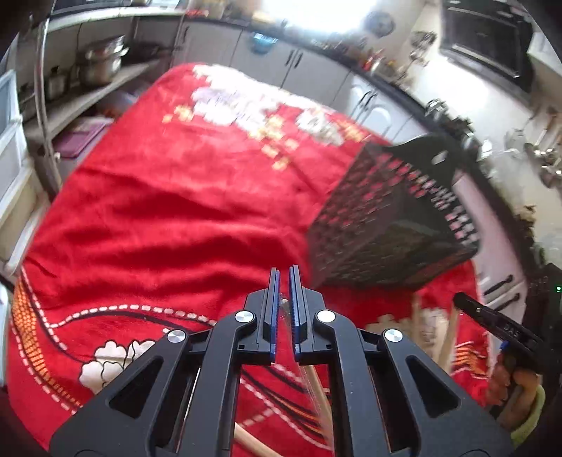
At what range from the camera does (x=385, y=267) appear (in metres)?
0.179

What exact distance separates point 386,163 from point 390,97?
1.058 m

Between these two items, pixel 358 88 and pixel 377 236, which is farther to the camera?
pixel 358 88

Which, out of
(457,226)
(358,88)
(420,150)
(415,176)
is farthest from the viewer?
(358,88)

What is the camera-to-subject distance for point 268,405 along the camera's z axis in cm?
11.5

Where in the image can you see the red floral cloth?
(169,211)

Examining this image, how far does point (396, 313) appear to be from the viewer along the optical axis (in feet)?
0.675

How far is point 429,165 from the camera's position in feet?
0.549

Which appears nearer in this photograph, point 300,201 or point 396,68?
point 300,201

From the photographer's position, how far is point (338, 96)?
139.2cm

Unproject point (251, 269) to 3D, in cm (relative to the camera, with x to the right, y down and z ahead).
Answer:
(-2.5, 3.8, 18.1)

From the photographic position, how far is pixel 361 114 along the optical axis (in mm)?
1108

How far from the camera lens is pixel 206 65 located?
405 millimetres

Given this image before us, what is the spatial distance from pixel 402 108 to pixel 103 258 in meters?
1.126

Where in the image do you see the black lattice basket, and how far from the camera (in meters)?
(393, 218), 0.117 meters

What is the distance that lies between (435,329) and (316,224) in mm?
228

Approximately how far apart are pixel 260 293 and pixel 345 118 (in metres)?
0.559

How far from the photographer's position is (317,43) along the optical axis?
1392 millimetres

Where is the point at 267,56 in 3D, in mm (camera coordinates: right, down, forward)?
(-87, -1139, 1151)
